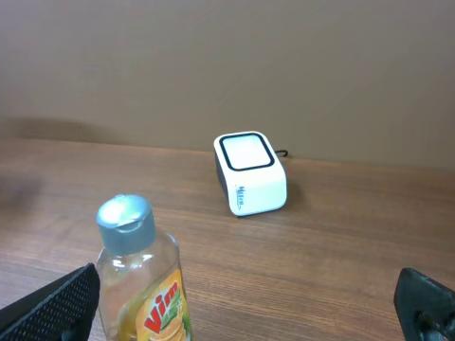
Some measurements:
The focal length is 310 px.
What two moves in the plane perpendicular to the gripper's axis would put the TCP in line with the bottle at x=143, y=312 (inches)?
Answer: left by 2.6 inches; down by 3.6 inches
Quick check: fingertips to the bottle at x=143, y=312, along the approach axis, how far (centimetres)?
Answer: about 6.6 centimetres
